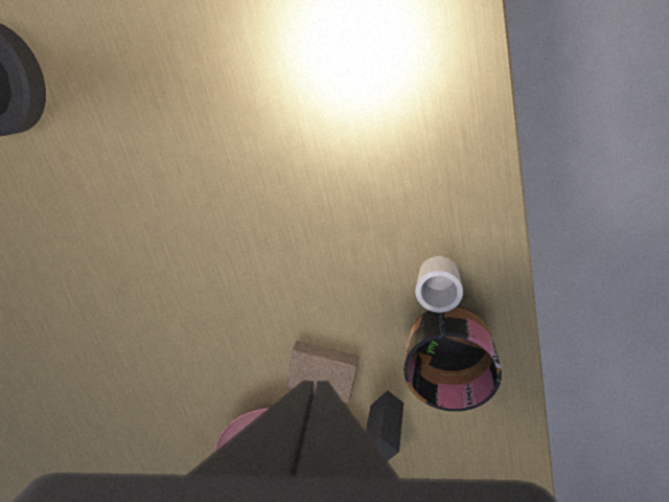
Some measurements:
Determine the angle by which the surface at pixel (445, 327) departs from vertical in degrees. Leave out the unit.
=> 1
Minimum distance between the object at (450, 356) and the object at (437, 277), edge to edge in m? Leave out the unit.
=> 0.01
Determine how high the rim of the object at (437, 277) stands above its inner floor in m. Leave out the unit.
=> 0.03
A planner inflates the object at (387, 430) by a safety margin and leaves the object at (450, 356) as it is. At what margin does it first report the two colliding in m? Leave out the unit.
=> 0.04
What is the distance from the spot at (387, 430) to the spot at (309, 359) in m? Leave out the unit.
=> 0.09
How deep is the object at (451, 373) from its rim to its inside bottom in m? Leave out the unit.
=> 0.04
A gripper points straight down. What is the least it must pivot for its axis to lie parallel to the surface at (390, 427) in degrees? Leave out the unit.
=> 0
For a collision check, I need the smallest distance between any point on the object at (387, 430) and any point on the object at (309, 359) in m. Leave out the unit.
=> 0.02
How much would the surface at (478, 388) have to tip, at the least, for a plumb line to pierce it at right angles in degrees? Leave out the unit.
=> 87
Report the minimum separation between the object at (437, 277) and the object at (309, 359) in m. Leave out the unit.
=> 0.09
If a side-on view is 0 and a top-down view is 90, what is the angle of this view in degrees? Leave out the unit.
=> 64
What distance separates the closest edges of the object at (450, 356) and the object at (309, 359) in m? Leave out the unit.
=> 0.05
